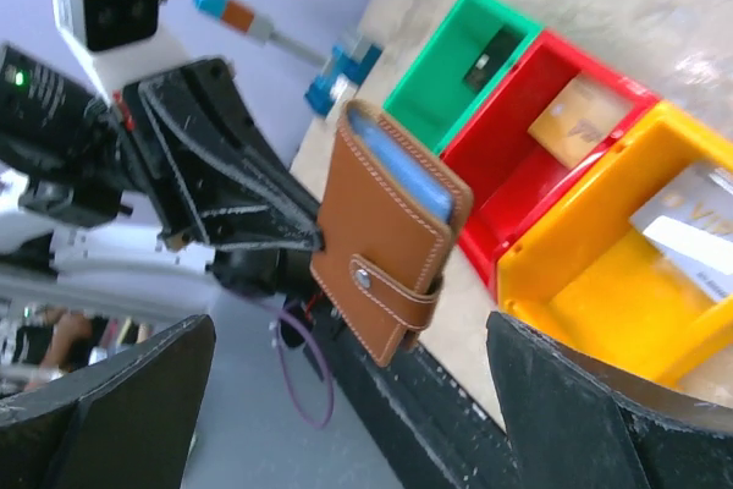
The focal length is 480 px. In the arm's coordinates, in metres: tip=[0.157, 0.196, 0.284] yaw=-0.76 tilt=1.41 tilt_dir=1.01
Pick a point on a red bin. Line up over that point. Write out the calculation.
Red bin: at (517, 179)
Going straight down, the gripper lands at: (678, 404)
Gap right in the image ≈ -0.077 m
Gap up in the image ≈ 0.210 m
Image right, in the arm's axes = (cos(yaw), sin(yaw)) = (cos(-0.76), sin(-0.76)) = (0.725, -0.689)
Image up, in the arm's axes = (-sin(yaw), cos(yaw)) = (0.689, 0.725)
Move = gap right × image right + gap up × image up = -0.077 × (0.725, -0.689) + 0.210 × (0.689, 0.725) = (0.089, 0.205) m
Target = tip + move = (0.157, 0.196) + (0.089, 0.205) = (0.246, 0.401) m
Distance to move = √(0.089² + 0.205²) = 0.223 m
Lined up already (within 0.02 m)? 0.223 ≥ 0.02, so no
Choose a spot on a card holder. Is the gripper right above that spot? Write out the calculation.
Card holder: at (379, 267)
Going straight down, the gripper lands at: (678, 404)
Gap right in the image ≈ -0.025 m
Gap up in the image ≈ 0.038 m
Image right, in the arm's axes = (cos(yaw), sin(yaw)) = (cos(-0.76), sin(-0.76)) = (0.725, -0.689)
Image up, in the arm's axes = (-sin(yaw), cos(yaw)) = (0.689, 0.725)
Move = gap right × image right + gap up × image up = -0.025 × (0.725, -0.689) + 0.038 × (0.689, 0.725) = (0.008, 0.045) m
Target = tip + move = (0.157, 0.196) + (0.008, 0.045) = (0.165, 0.241) m
Distance to move = √(0.008² + 0.045²) = 0.046 m
Lined up (within 0.02 m)? 0.046 ≥ 0.02, so no
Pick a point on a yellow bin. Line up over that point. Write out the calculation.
Yellow bin: at (582, 276)
Going straight down, the gripper lands at: (678, 404)
Gap right in the image ≈ -0.041 m
Gap up in the image ≈ 0.101 m
Image right, in the arm's axes = (cos(yaw), sin(yaw)) = (cos(-0.76), sin(-0.76)) = (0.725, -0.689)
Image up, in the arm's axes = (-sin(yaw), cos(yaw)) = (0.689, 0.725)
Move = gap right × image right + gap up × image up = -0.041 × (0.725, -0.689) + 0.101 × (0.689, 0.725) = (0.040, 0.101) m
Target = tip + move = (0.157, 0.196) + (0.040, 0.101) = (0.197, 0.297) m
Distance to move = √(0.040² + 0.101²) = 0.109 m
Lined up already (within 0.02 m)? 0.109 ≥ 0.02, so no
